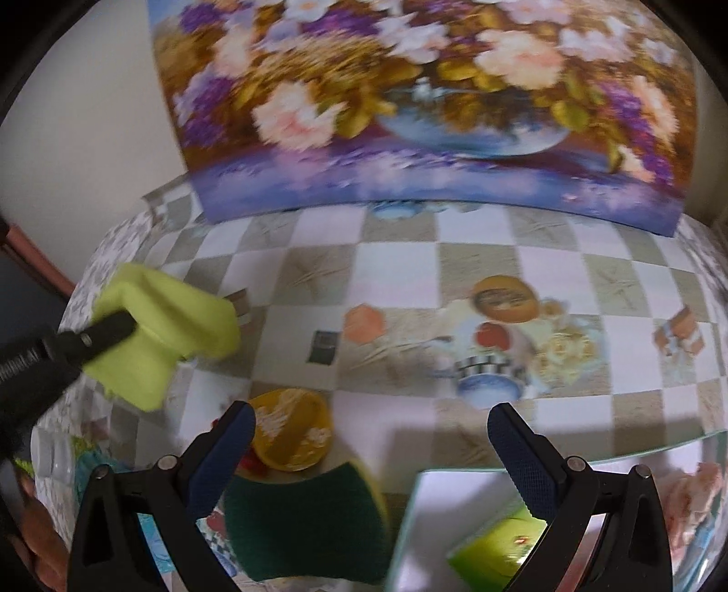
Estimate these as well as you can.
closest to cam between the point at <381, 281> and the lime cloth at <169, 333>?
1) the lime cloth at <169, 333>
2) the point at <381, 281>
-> 1)
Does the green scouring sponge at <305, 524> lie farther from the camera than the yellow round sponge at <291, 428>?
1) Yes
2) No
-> 2)
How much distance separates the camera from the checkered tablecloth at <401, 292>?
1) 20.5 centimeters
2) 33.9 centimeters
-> 1)
